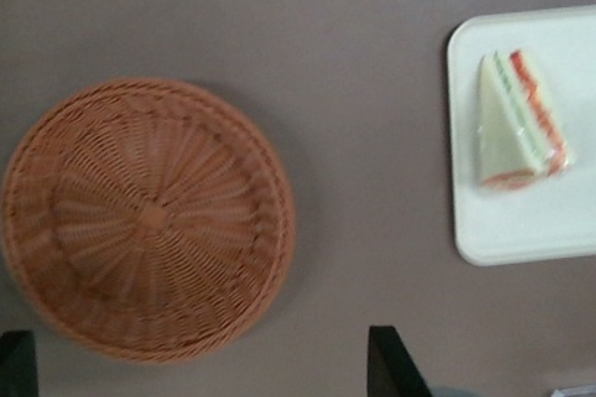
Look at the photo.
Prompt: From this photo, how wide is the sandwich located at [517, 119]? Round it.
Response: Close to 0.08 m.

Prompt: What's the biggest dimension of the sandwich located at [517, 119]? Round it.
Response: 0.14 m end to end.

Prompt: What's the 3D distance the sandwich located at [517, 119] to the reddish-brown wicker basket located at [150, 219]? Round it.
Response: Approximately 0.41 m.

